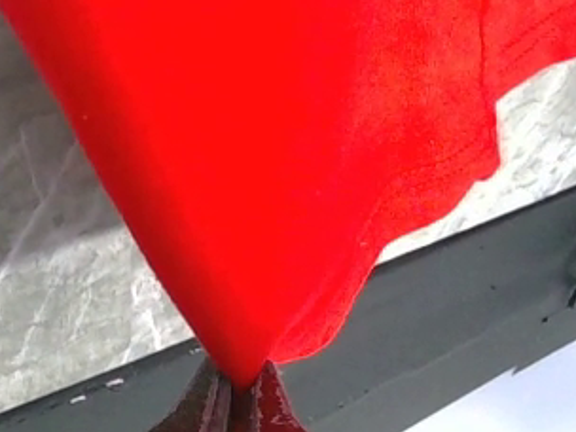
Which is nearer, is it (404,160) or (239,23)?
(239,23)

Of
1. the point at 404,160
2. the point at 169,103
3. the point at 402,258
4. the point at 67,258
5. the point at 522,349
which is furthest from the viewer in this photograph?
the point at 522,349

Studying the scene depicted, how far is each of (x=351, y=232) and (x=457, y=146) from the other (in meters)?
0.051

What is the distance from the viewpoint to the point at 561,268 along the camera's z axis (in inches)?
14.16

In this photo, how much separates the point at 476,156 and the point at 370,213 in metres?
0.049

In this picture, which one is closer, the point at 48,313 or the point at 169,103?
the point at 169,103

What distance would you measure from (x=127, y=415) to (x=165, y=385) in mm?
14

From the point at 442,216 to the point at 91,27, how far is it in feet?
0.480

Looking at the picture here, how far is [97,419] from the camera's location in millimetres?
206

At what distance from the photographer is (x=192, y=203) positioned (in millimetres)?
158

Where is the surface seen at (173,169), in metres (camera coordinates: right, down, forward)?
(-0.024, -0.009, 0.155)

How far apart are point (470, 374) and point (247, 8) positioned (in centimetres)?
26.2

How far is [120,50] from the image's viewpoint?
0.457 ft

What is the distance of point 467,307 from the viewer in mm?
316

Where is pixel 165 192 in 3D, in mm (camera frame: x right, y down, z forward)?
(-26, -5, 156)

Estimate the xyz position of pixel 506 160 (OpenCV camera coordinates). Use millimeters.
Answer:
(78, -20, 269)

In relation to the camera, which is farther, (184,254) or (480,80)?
(480,80)

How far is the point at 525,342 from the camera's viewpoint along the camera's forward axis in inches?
15.10

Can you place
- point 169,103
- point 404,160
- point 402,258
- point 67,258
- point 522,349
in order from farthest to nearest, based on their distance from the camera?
1. point 522,349
2. point 402,258
3. point 404,160
4. point 67,258
5. point 169,103

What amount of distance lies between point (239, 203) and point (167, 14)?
1.69 inches

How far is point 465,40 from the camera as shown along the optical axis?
20.2 centimetres

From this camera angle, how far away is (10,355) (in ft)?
0.573

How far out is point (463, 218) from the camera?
0.274 metres
